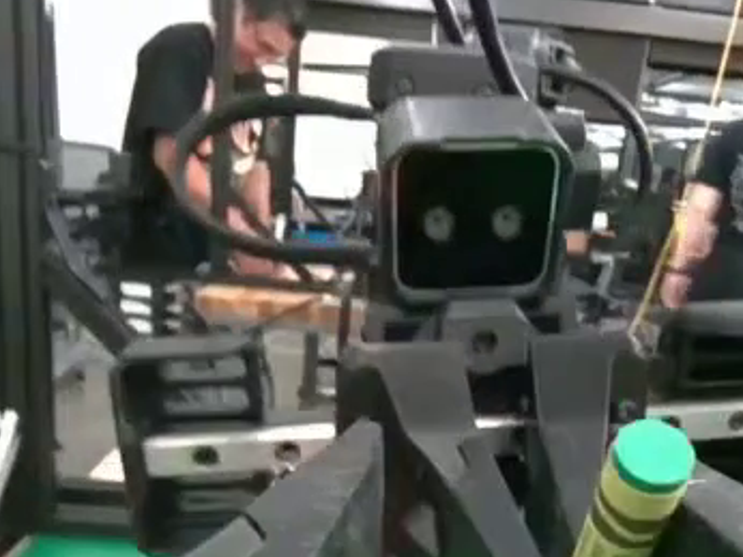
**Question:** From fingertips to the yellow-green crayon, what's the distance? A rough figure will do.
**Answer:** 3cm.

